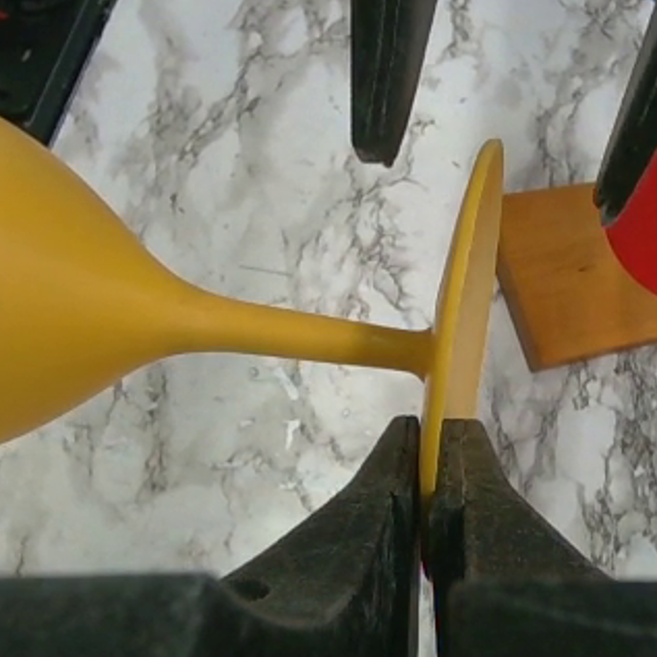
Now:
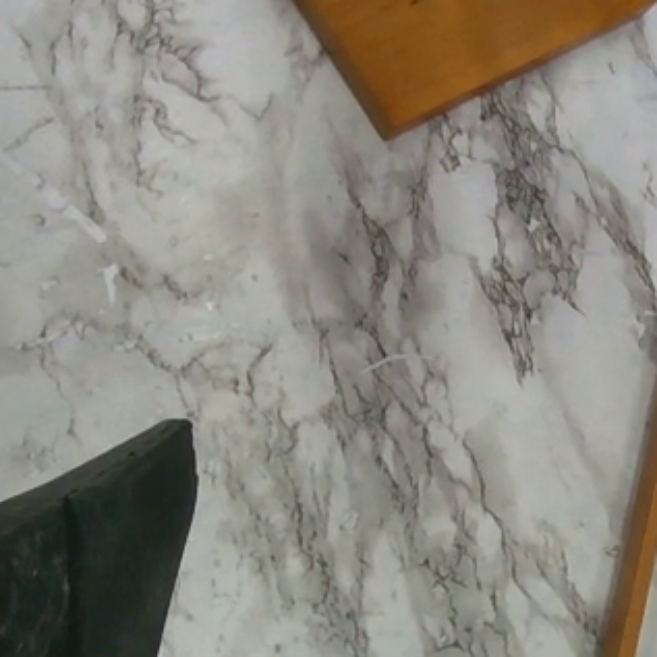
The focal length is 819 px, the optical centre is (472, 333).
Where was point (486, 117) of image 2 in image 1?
[619, 371]
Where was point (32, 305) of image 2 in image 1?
[229, 435]
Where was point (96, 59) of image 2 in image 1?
[330, 261]
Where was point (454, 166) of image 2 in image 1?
[583, 406]
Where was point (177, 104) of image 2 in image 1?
[378, 308]
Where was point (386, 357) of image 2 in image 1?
hidden
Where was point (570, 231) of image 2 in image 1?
out of view
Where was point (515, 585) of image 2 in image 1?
out of view
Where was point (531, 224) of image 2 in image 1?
[637, 470]
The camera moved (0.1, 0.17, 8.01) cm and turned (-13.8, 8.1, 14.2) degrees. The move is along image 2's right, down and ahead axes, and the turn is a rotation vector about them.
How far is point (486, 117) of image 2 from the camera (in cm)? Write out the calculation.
Same point in image 1: (619, 371)
Lens distortion: small
Without the rotation = (619, 371) rotated by (13.8, -8.1, -14.2) degrees = (484, 151)
Disparity in y = 151 − 117 = 34 px
Pixels from centre = 151 − 333 = -182 px
Depth = (focal length × move down − pixels from centre × move ahead) ÷ disparity = (819 × 0.17 − (-182) × 8.01) ÷ 34 = (139.23 − (-1457.82)) ÷ 34 = 1597.05 ÷ 34 = 47.0 cm
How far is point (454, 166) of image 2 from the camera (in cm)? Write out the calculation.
Same point in image 1: (583, 406)
Lens distortion: small
Without the rotation = (583, 406) rotated by (13.8, -8.1, -14.2) degrees = (458, 194)
Disparity in y = 194 − 166 = 28 px
Pixels from centre = 194 − 333 = -139 px
Depth = (focal length × move down − pixels from centre × move ahead) ÷ disparity = (819 × 0.17 − (-139) × 8.01) ÷ 28 = (139.23 − (-1113.39)) ÷ 28 = 1252.62 ÷ 28 = 44.7 cm
